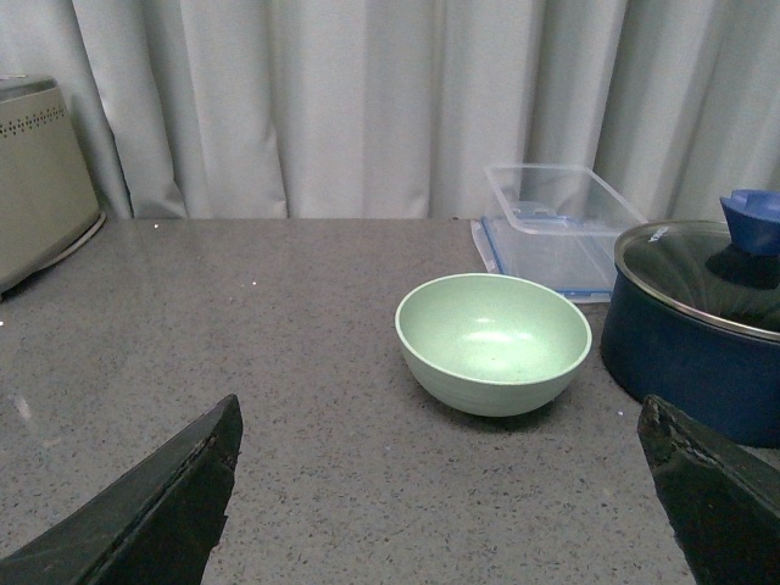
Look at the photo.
- Bucketing x into two bins where bin 0 is the right half, which does the part of the dark blue lidded pot near (701, 330) fall in, column 0 or column 1?
- Column 0.
- Is it false that the dark blue lidded pot near (701, 330) sits right of the photo's centre?
- No.
